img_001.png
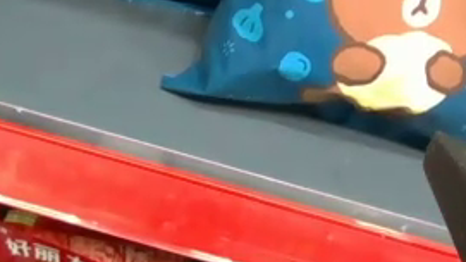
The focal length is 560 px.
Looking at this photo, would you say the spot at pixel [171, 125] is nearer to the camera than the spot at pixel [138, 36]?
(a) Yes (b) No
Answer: a
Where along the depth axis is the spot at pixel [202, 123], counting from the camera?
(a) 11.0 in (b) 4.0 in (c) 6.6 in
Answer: a
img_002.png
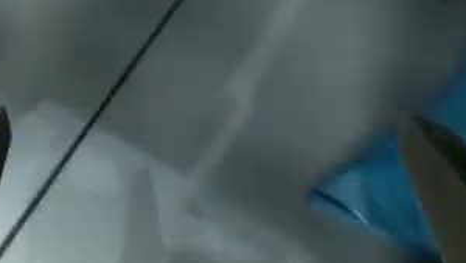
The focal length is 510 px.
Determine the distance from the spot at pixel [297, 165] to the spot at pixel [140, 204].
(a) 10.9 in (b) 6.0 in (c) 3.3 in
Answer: c
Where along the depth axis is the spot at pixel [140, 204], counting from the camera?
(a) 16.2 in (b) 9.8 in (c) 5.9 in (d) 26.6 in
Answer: b
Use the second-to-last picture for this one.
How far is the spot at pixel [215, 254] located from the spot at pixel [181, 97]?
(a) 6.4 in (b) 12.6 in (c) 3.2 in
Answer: c
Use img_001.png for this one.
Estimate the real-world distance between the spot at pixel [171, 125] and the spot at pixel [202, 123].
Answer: 0.6 in
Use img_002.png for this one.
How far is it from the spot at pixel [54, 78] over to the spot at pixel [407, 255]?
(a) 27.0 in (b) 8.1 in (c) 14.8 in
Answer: b
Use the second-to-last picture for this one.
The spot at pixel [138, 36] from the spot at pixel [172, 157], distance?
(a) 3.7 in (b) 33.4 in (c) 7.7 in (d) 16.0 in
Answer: a
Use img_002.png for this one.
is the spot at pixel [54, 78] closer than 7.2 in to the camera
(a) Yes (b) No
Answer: b
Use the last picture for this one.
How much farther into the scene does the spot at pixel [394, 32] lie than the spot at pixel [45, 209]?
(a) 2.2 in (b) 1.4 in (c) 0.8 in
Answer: a
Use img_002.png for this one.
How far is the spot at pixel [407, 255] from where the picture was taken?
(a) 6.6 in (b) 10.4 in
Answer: b
